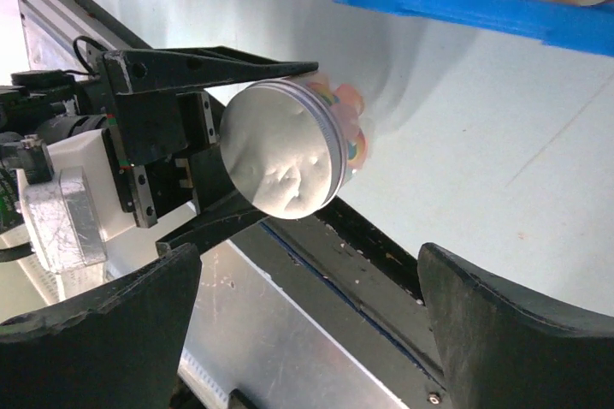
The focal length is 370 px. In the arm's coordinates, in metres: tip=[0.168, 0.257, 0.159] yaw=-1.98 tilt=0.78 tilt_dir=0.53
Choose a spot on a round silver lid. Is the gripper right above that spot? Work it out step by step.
Round silver lid: at (282, 141)
Going straight down, the gripper lands at: (444, 154)
Offset right in the picture ≈ -0.057 m
Offset up in the picture ≈ 0.024 m
Picture right, in the arm's axes = (cos(yaw), sin(yaw)) = (cos(-1.98), sin(-1.98)) = (-0.398, -0.917)
Picture up, in the arm's axes = (-sin(yaw), cos(yaw)) = (0.917, -0.398)
Move = offset right × picture right + offset up × picture up = -0.057 × (-0.398, -0.917) + 0.024 × (0.917, -0.398) = (0.045, 0.043) m
New position = tip + move = (0.168, 0.257) + (0.045, 0.043) = (0.213, 0.300) m
Length of the move = √(0.045² + 0.043²) = 0.062 m
Lined up (within 0.02 m)? 0.062 ≥ 0.02, so no
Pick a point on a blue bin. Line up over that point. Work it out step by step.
Blue bin: at (606, 30)
Going straight down, the gripper lands at: (444, 154)
Offset right in the picture ≈ 0.072 m
Offset up in the picture ≈ 0.079 m
Picture right, in the arm's axes = (cos(yaw), sin(yaw)) = (cos(-1.98), sin(-1.98)) = (-0.398, -0.917)
Picture up, in the arm's axes = (-sin(yaw), cos(yaw)) = (0.917, -0.398)
Move = offset right × picture right + offset up × picture up = 0.072 × (-0.398, -0.917) + 0.079 × (0.917, -0.398) = (0.044, -0.097) m
New position = tip + move = (0.168, 0.257) + (0.044, -0.097) = (0.212, 0.160) m
Length of the move = √(0.044² + (-0.097)²) = 0.107 m
Lined up before the move (within 0.02 m)? 0.107 ≥ 0.02, so no
